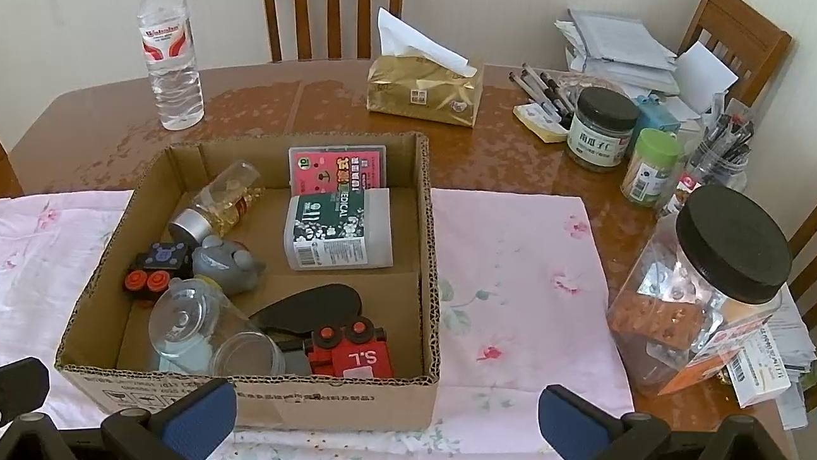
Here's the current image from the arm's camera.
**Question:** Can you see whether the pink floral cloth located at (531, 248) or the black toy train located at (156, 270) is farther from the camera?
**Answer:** The pink floral cloth

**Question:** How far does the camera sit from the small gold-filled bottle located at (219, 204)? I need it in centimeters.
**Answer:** 37.9 cm

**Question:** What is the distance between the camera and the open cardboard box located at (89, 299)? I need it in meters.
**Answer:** 0.291 m

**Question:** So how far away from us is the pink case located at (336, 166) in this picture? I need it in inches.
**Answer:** 16.2 in

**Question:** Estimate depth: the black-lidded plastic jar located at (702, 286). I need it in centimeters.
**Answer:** 24.6 cm

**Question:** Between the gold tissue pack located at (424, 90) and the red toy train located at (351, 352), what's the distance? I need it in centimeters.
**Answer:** 35.1 cm

